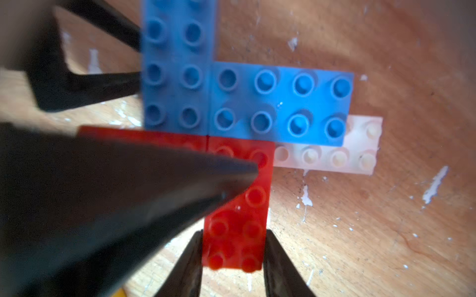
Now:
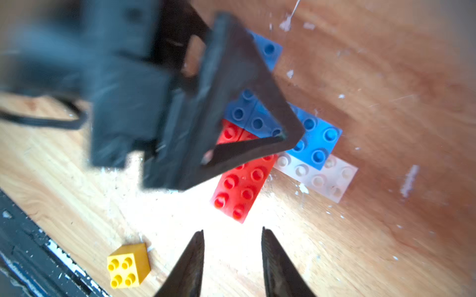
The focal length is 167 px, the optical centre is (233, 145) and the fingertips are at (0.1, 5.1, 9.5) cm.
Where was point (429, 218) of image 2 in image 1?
[450, 224]
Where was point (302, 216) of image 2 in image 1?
[303, 232]
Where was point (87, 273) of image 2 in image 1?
out of view
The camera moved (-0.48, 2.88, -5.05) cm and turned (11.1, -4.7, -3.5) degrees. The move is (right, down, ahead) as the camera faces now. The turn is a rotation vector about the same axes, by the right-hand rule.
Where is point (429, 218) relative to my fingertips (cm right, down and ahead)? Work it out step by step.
Same point in image 1: (450, 224)
Lens distortion: small
With the camera's turn undone = (450, 224) rotated by (-11.1, 4.7, 3.5) degrees = (521, 302)
Disparity in x = 521 − 429 = 92 px
Pixels from centre = 521 − 233 = 288 px
Depth = (focal length × move right − pixels from centre × move ahead) / disparity = (167 × (-0.48) − 288 × (-5.05)) / 92 = (-80.16 − (-1454.4)) / 92 = 1374.24 / 92 = 14.9 cm
Right of the camera ≈ 17.6 cm
Down from the camera ≈ 6.1 cm
Offset = (right, down, depth) − fingertips = (17.6, 6.1, 14.9) − (0.1, 5.1, 9.5) = (17.5, 1.0, 5.4) cm
Would closing now pinch that exact spot? no
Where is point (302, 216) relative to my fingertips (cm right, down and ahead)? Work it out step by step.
Same point in image 1: (303, 232)
Lens distortion: small
With the camera's turn undone = (303, 232) rotated by (-11.1, 4.7, 3.5) degrees = (324, 289)
Disparity in y = 289 − 216 = 73 px
Pixels from centre = 289 − 145 = 144 px
Depth = (focal length × move down − pixels from centre × move ahead) / disparity = (167 × 2.88 − 144 × (-5.05)) / 73 = (480.96 − (-727.2)) / 73 = 1208.16 / 73 = 16.6 cm
Right of the camera ≈ 6.8 cm
Down from the camera ≈ 6.6 cm
Offset = (right, down, depth) − fingertips = (6.8, 6.6, 16.6) − (0.1, 5.1, 9.5) = (6.7, 1.5, 7.1) cm
Would closing now pinch that exact spot? no
